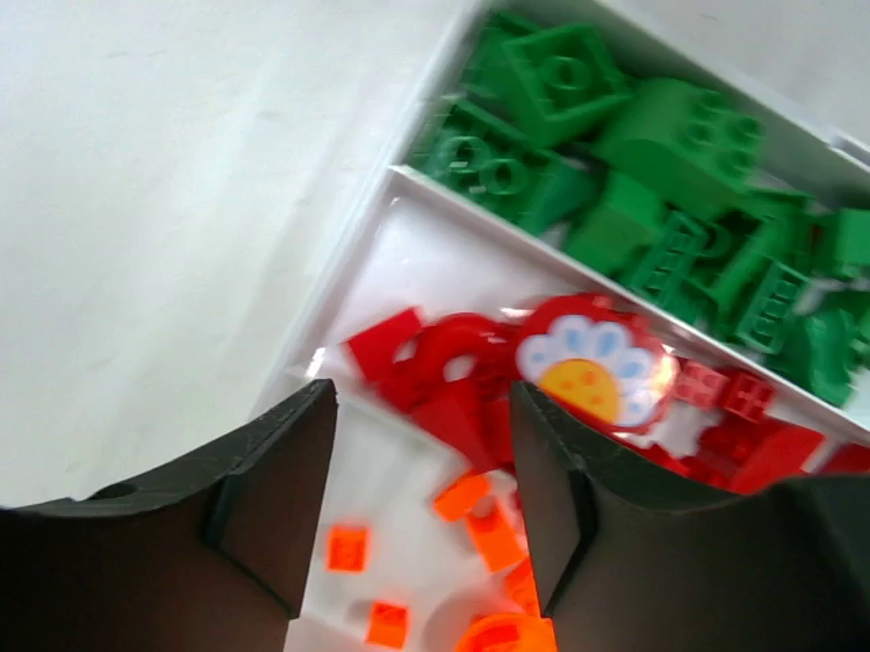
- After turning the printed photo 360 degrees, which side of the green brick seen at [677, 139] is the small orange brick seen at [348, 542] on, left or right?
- Left
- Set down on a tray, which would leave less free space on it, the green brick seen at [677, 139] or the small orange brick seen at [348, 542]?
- The green brick
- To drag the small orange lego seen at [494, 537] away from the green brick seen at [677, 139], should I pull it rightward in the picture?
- No
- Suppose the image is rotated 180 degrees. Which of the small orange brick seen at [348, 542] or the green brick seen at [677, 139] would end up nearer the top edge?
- The small orange brick
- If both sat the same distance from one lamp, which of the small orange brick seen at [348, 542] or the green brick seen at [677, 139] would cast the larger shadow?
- The green brick
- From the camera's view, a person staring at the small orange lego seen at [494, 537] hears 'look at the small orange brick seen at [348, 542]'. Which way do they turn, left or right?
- Left
